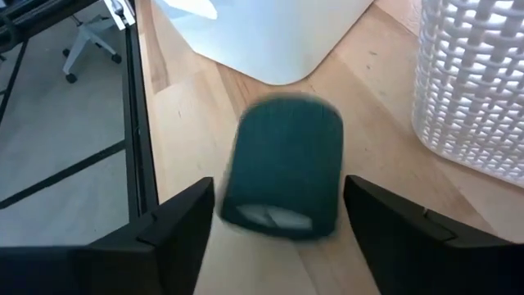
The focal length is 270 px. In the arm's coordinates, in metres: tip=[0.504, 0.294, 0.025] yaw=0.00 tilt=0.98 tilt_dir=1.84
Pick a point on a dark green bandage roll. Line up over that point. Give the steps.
Dark green bandage roll: pixel (282, 167)
Going straight down, the gripper lands at: (284, 192)
Error right in the image ≈ 0.003 m
Error up in the image ≈ 0.005 m
Image right, in the arm's axes = (cos(yaw), sin(yaw)) = (cos(0.00), sin(0.00)) = (1.000, 0.000)
Image up, in the arm's axes = (-sin(yaw), cos(yaw)) = (0.000, 1.000)
Move = error right × image right + error up × image up = 0.003 × (1.000, 0.000) + 0.005 × (0.000, 1.000) = (0.003, 0.005) m
Goal = tip + move = (0.504, 0.294) + (0.003, 0.005) = (0.507, 0.299) m
Length of the move = √(0.003² + 0.005²) = 0.006 m
Lined up to begin with (within 0.02 m)? 0.006 < 0.02, so yes
